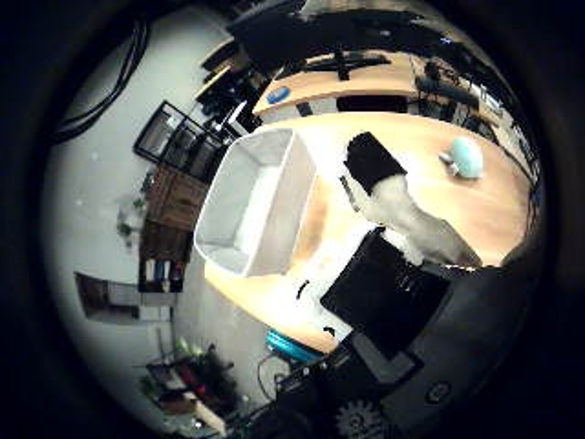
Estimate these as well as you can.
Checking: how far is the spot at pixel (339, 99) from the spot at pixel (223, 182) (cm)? 98.5cm
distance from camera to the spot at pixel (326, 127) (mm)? 450mm
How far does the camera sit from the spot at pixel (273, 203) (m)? 0.256m
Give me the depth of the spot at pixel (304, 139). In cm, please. 47.7cm
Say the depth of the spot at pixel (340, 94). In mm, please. 403mm
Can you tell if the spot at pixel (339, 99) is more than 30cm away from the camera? yes
